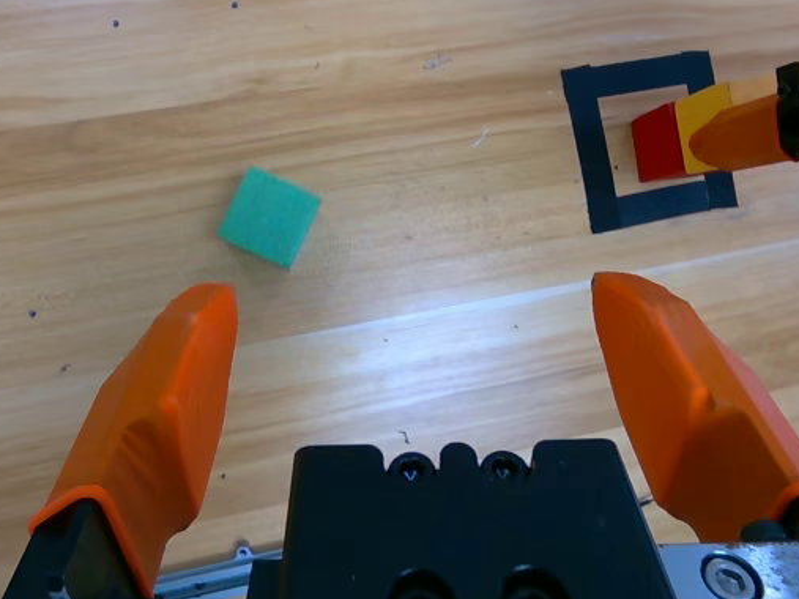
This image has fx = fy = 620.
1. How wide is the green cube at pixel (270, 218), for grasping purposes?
around 1.6in
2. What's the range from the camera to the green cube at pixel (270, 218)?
around 12.3in
